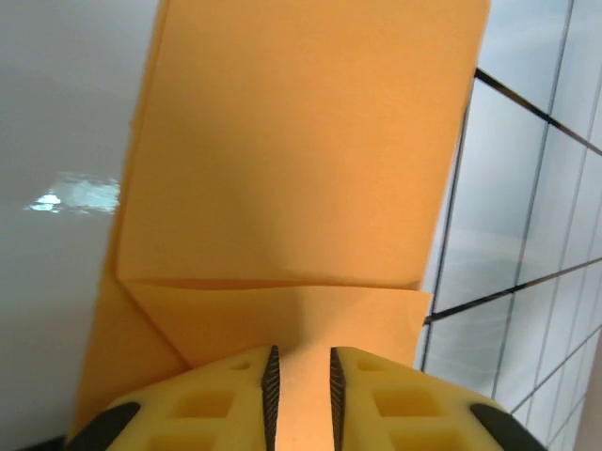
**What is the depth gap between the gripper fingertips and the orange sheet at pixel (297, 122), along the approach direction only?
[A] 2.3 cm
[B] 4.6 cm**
A

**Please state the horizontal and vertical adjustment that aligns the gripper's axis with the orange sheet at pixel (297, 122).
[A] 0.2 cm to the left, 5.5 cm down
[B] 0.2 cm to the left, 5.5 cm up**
B

